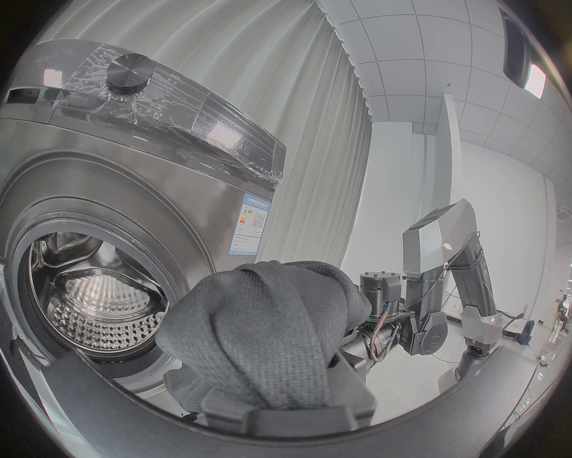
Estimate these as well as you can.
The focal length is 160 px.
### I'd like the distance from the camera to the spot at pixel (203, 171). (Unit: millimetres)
approx. 191 millimetres

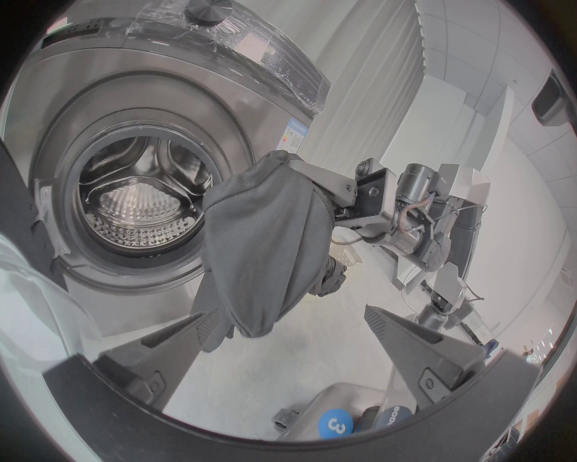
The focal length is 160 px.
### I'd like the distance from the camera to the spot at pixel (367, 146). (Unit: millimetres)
approx. 1454 millimetres

